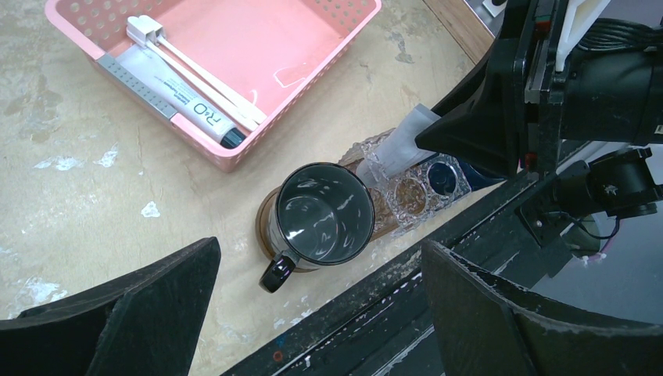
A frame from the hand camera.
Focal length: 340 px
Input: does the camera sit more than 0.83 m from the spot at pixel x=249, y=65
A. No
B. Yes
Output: A. No
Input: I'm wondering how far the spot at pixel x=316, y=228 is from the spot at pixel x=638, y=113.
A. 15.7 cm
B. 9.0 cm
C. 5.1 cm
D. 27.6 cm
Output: D. 27.6 cm
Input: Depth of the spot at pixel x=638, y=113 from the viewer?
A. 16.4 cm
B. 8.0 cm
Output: A. 16.4 cm
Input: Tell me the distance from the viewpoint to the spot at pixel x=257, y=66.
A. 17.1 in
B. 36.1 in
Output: A. 17.1 in
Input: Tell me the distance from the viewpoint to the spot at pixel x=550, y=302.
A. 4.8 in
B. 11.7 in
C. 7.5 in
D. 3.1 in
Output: D. 3.1 in
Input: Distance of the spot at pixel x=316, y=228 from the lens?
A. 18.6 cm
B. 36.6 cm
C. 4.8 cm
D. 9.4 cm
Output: B. 36.6 cm
